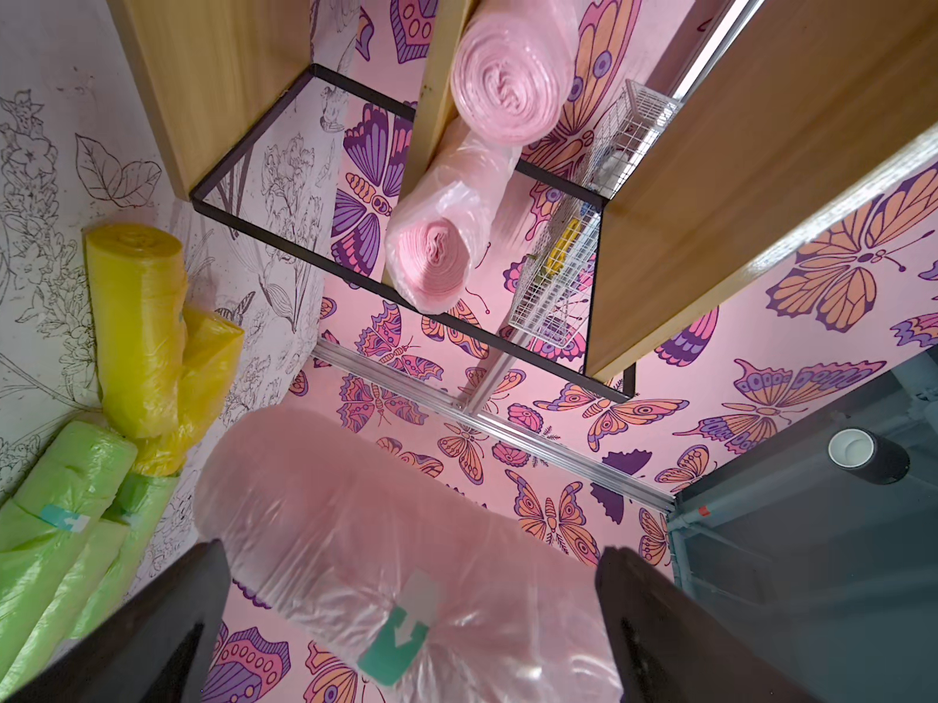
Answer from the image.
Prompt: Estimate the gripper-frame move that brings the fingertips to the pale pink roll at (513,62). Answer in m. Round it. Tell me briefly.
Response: It's 0.04m right, 0.11m up and 0.13m forward in the gripper's frame.

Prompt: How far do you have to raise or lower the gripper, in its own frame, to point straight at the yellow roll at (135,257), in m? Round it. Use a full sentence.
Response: In the eye-in-hand camera, the up/down gap between the gripper's aim and the yellow roll at (135,257) is 0.03m up.

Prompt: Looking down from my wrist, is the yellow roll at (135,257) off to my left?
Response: yes

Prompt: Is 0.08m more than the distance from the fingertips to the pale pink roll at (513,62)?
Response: no

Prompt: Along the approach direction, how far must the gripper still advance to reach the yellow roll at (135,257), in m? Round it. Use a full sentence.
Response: Moving straight along its axis, the tool tip reaches the level of the yellow roll at (135,257) after 0.17m.

